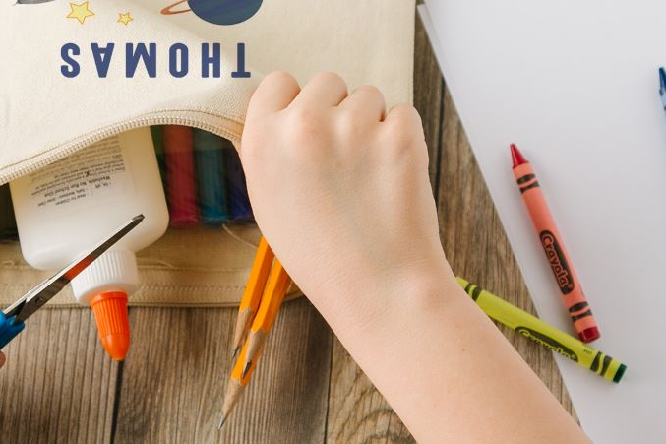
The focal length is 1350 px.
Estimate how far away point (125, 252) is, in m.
0.57
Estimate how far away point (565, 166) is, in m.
0.60
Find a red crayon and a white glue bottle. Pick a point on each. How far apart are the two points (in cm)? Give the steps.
Red crayon: pixel (555, 249), depth ≈ 59.0 cm
White glue bottle: pixel (91, 215), depth ≈ 56.6 cm
Difference in the image plane ≈ 20.0 cm
Depth difference = 59.0 - 56.6 = 2.4 cm
Distance = sqrt(difference in the image plane^2 + depth difference^2) = sqrt(20.0^2 + 2.4^2) = 20.1 cm
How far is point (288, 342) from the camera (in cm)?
59.9
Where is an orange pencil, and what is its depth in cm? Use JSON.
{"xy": [257, 334], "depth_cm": 56.9}
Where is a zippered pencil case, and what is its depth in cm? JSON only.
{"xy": [117, 56], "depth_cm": 56.9}
